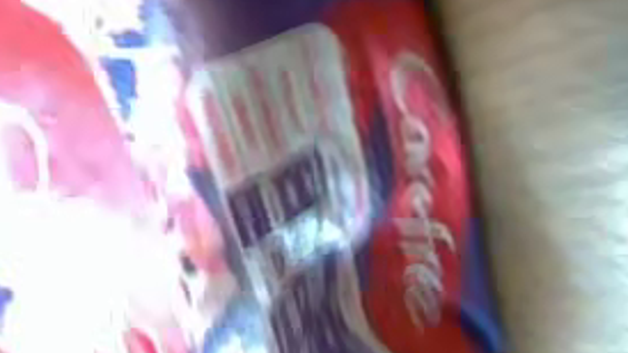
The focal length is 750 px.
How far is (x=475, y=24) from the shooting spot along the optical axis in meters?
0.123

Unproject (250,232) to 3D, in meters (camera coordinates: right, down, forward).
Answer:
(-0.009, 0.008, 0.103)

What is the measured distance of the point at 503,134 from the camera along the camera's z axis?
0.129 meters

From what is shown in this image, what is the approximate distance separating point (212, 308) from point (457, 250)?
49mm

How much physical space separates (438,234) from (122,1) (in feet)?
0.220

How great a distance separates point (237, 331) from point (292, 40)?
4.2 cm

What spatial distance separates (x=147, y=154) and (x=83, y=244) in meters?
0.028

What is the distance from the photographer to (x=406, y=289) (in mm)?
126

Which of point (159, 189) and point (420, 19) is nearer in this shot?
point (159, 189)

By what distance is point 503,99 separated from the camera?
0.126 m

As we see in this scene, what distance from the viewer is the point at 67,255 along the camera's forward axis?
0.415 ft

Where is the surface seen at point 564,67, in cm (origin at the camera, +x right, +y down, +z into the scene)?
(3.9, -1.7, 11.7)

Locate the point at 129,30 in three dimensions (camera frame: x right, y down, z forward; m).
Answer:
(-0.024, -0.019, 0.096)

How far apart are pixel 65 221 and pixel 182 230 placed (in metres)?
0.029

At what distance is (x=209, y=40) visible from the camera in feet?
0.315

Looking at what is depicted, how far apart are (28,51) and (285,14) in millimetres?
40

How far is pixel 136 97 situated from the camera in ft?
0.331

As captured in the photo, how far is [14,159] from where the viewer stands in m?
0.126

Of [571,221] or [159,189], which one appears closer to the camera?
[159,189]

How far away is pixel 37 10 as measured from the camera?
10.7 cm
